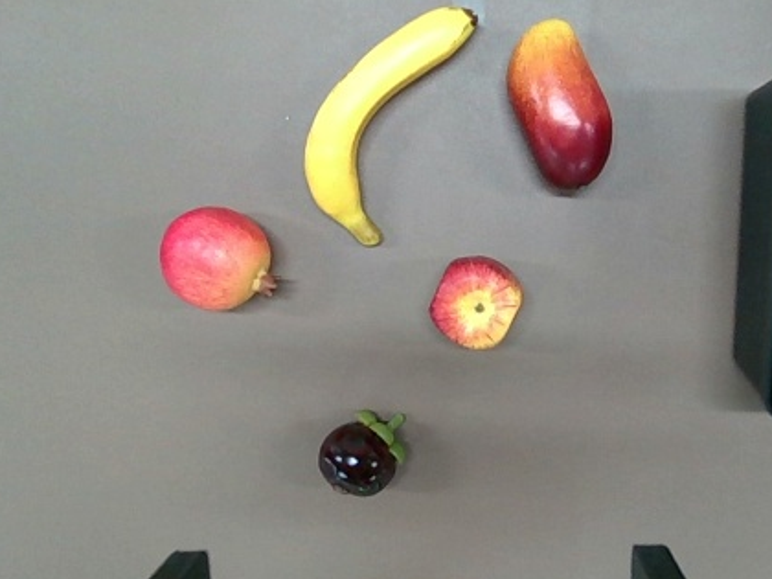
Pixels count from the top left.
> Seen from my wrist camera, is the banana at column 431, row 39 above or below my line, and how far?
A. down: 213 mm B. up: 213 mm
B
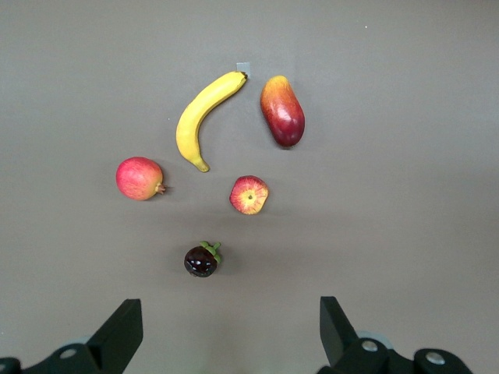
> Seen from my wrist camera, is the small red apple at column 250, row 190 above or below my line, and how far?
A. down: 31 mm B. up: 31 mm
B
